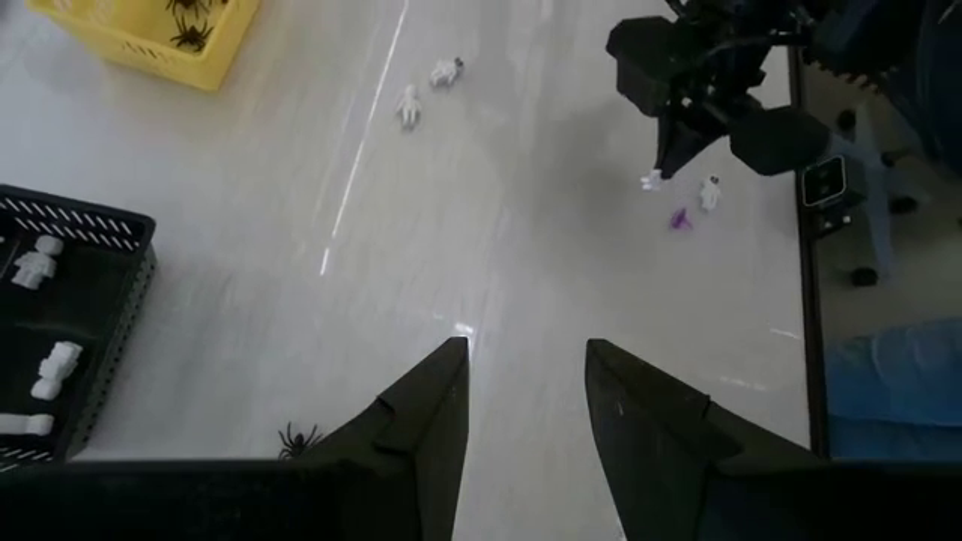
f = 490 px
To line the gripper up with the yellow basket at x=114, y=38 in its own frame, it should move 25.9 cm left and 9.5 cm up.
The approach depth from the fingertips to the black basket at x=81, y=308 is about 18.8 cm.
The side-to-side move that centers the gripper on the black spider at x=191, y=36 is 24.4 cm left.
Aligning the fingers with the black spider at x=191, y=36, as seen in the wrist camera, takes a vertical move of 10.3 cm up.
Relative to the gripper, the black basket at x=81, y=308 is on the left.
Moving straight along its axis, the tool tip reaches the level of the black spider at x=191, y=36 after 32.5 cm.
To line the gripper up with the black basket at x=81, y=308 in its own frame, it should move 27.3 cm left and 7.2 cm down.
